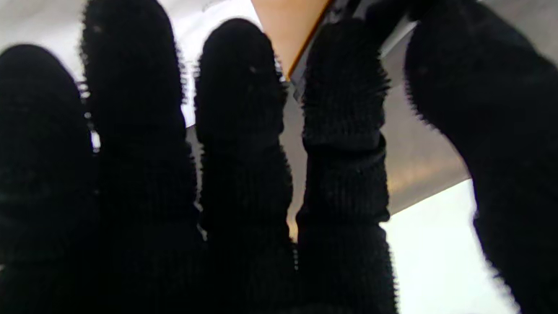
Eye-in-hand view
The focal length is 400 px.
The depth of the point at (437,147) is 463 mm.
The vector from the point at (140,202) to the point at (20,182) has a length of 24 mm.
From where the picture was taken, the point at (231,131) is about 98 mm away.
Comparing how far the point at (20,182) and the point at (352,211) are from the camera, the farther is the point at (352,211).
